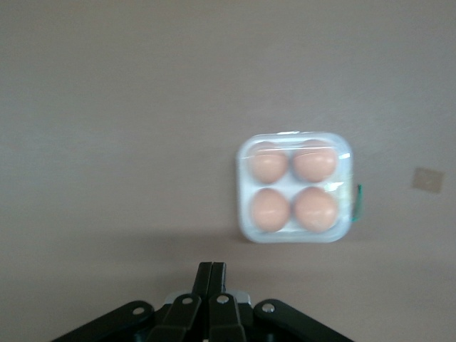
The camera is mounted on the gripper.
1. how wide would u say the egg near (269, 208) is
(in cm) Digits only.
3.8
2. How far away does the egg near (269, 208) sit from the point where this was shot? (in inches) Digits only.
10.0
